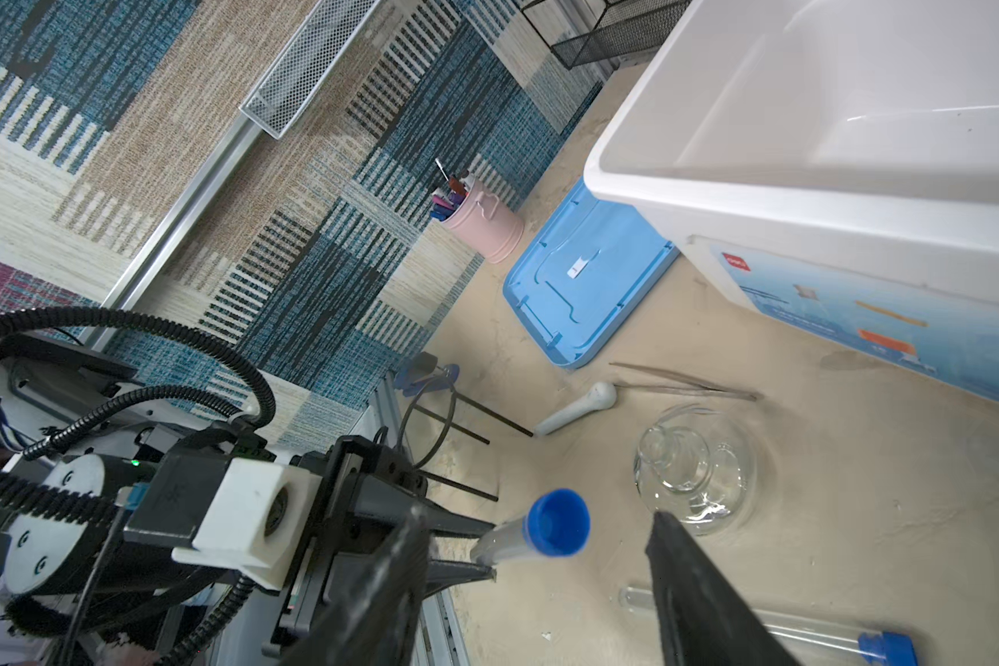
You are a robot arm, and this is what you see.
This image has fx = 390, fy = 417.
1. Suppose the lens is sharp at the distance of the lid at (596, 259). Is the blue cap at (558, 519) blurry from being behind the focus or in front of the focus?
in front of the focus
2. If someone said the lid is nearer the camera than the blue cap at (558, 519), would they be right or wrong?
wrong
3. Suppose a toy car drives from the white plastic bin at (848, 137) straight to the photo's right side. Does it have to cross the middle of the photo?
no
